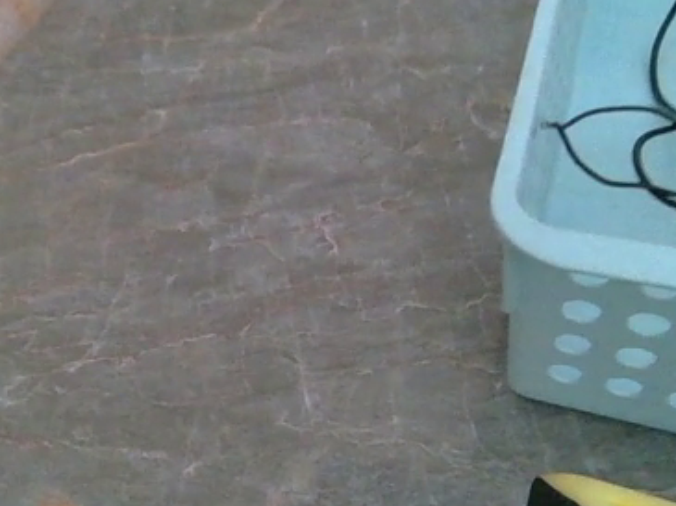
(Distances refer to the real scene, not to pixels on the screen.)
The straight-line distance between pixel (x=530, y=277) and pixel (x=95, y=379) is 15.3 cm.
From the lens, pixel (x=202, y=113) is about 34.2 cm away.
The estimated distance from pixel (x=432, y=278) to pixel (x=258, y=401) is 7.6 cm.
